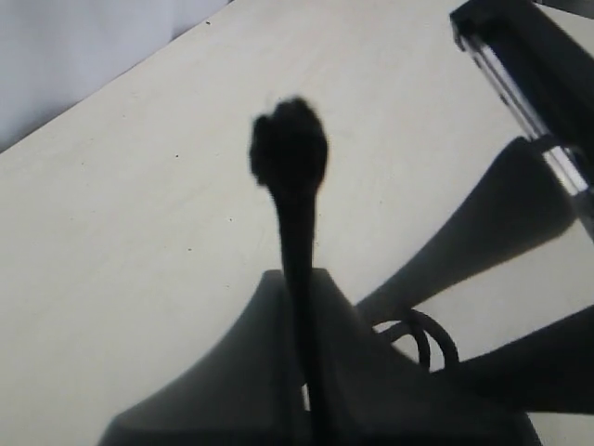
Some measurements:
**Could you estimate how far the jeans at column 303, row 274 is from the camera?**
I can't tell, because I don't see any jeans.

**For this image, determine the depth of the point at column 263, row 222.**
15 inches

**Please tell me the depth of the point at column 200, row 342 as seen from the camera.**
12 inches

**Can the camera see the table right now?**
Yep

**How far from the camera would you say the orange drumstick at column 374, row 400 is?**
I don't see any orange drumstick in this image.

